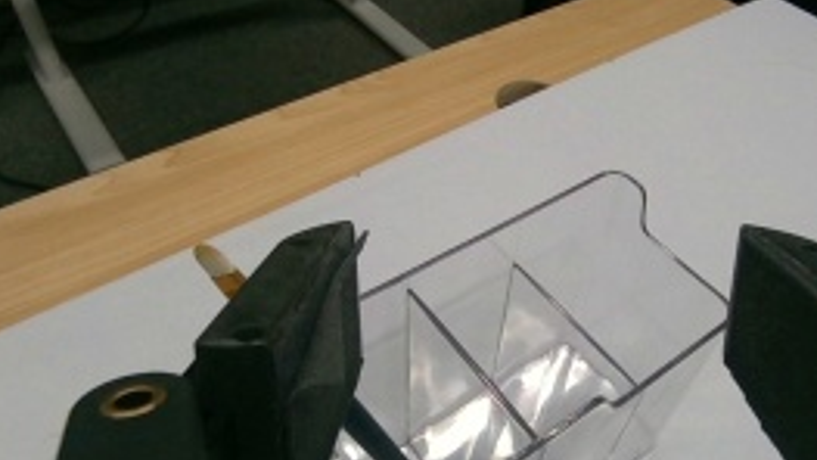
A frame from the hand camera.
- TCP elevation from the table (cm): 16
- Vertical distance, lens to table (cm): 25
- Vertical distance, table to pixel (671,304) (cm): 7
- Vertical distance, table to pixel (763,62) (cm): 0
